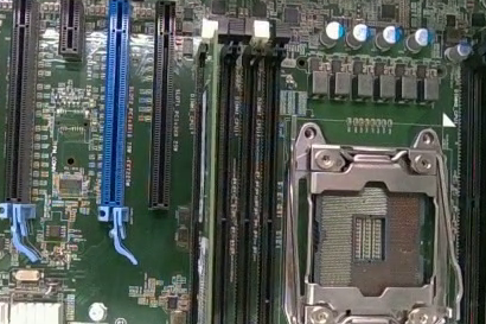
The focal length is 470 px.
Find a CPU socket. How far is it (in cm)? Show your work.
Location: (372, 266)
Opposite edges: (284, 237), (453, 239)
Span in the image = sqrt((453 - 284)**2 + (239 - 237)**2) = 169 px
Actual span ~ 7.8 cm
Distance = focal length * actual span / span in the image = 470 * 7.8 / 169 = 21.7 cm
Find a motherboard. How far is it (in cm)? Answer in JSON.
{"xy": [250, 144], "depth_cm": 21.0}
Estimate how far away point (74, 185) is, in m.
0.207
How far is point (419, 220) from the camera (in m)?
0.213
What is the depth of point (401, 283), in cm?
21.2
